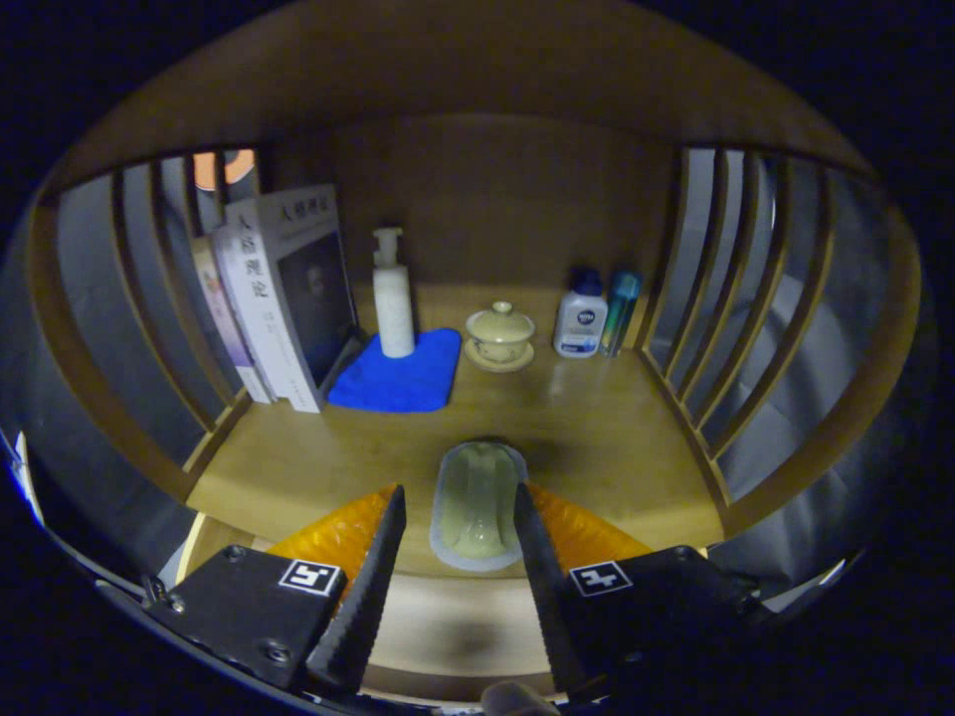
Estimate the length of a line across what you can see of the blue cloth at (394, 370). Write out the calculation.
Physical span ≈ 13.3 cm
Opposite edges: (344, 370), (455, 370)
Span in the image = 455 - 344 = 111 px
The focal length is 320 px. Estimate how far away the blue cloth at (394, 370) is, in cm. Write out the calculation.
Depth = focal length · physical span / span in the image = 320 · 13.3 / 111 = 38.3 cm
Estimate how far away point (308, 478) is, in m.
0.26
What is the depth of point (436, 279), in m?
0.40
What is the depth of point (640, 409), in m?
0.34
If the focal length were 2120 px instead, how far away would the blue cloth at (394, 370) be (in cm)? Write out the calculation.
Depth = focal length · physical span / span in the image = 2120 · 13.3 / 111 = 254.0 cm
